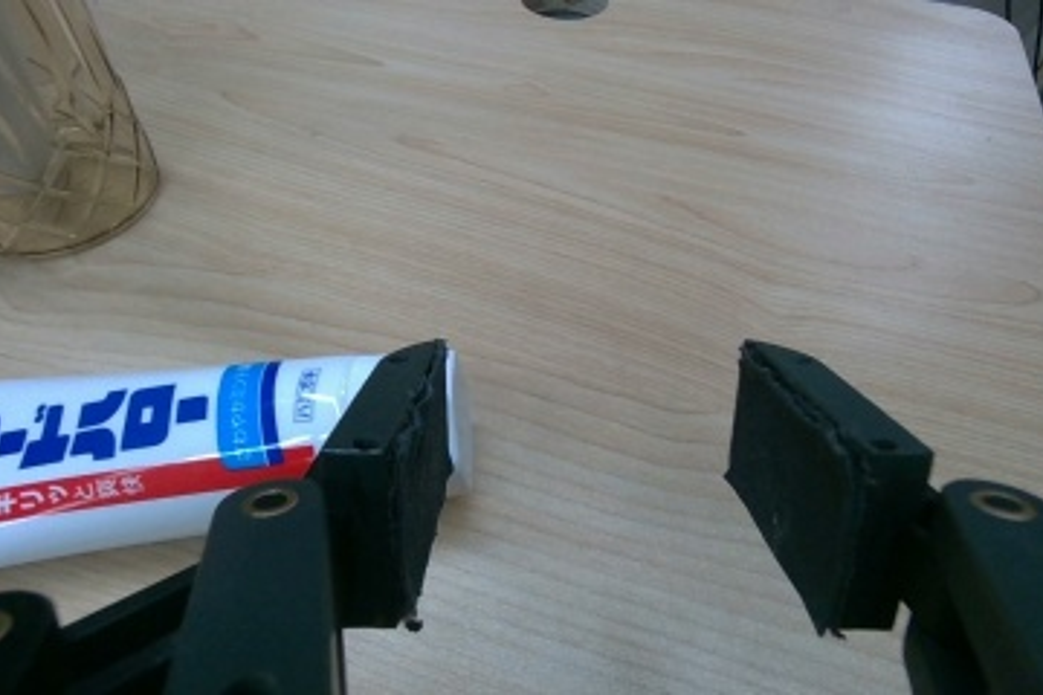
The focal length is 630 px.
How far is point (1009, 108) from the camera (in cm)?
30.5
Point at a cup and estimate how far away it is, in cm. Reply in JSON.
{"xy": [42, 169], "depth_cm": 20.8}
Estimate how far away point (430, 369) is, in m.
0.09
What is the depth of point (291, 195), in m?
0.24
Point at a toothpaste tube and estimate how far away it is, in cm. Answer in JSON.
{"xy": [85, 464], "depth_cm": 14.4}
